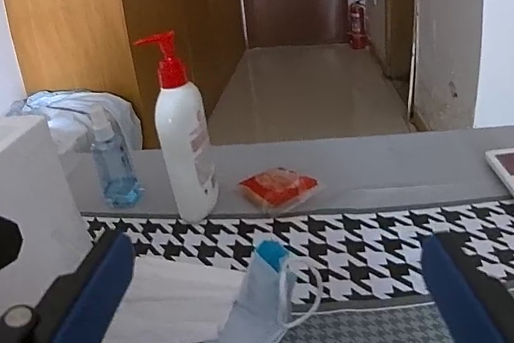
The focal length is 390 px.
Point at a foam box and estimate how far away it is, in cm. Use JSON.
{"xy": [18, 176], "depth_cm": 26.5}
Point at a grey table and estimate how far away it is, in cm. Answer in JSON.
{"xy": [404, 160], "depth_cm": 48.5}
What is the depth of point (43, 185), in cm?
29.6
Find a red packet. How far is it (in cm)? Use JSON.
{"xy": [276, 186], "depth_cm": 42.4}
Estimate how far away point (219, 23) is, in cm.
288.4
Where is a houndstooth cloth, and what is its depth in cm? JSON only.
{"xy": [404, 235], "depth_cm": 36.4}
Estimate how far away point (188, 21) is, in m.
2.132
